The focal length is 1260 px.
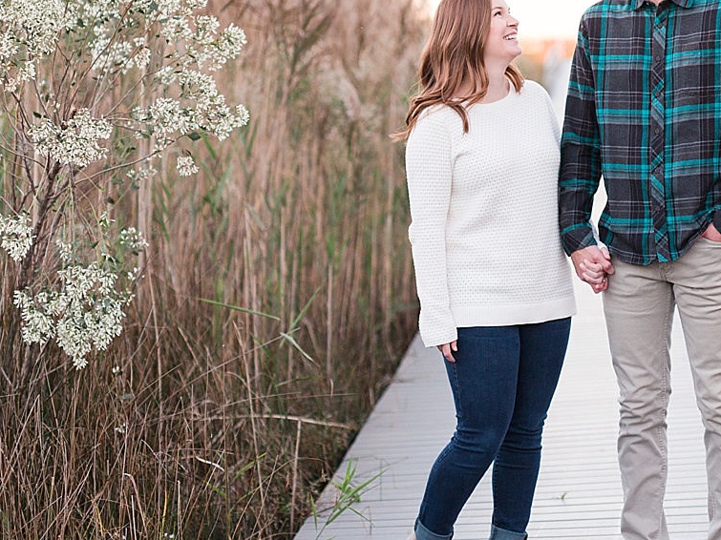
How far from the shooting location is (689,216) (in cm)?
294

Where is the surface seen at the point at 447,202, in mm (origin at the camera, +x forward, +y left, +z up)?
(2944, -203, 157)

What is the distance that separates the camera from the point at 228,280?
15.2 ft

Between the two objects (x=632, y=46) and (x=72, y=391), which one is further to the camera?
(x=72, y=391)

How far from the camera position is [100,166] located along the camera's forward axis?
392cm

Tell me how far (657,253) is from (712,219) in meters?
0.15

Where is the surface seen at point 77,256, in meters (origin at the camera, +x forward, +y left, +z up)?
(3.79, 0.82, 0.04)

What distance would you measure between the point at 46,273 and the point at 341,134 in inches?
119

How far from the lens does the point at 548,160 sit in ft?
9.78

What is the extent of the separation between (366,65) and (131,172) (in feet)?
10.4

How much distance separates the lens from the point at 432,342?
2.91m

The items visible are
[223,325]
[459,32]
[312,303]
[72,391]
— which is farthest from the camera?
[312,303]

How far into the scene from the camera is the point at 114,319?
11.3 ft

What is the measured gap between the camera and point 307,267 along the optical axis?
18.4 ft

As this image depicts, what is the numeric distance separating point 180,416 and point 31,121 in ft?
3.35

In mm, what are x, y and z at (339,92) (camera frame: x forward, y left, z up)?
(6241, 103, 880)

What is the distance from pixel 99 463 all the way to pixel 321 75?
10.2 feet

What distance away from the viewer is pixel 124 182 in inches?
168

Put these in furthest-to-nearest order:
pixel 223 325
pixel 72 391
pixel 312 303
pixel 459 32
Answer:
pixel 312 303 > pixel 223 325 > pixel 72 391 > pixel 459 32

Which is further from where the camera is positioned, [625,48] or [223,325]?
[223,325]

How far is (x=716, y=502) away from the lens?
304cm

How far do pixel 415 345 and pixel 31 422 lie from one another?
10.7 feet

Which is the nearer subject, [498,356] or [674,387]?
[498,356]
